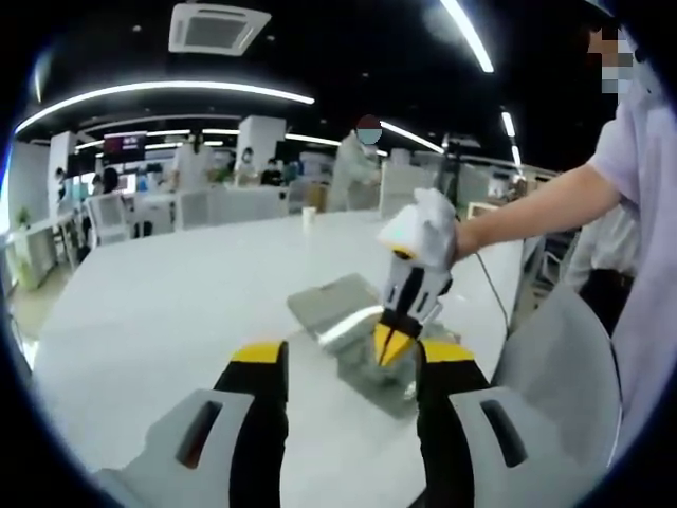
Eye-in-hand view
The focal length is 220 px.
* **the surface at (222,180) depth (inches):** 110.7
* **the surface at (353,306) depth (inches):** 14.8
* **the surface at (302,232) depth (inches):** 40.5
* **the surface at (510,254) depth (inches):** 36.2
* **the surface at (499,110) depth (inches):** 118.9
